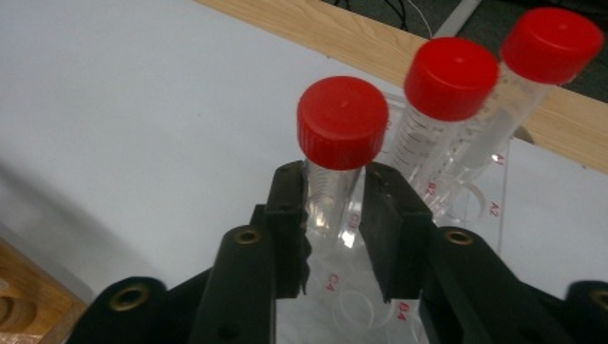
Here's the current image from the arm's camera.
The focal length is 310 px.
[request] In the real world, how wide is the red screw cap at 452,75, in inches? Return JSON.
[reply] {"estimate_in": 0.8}
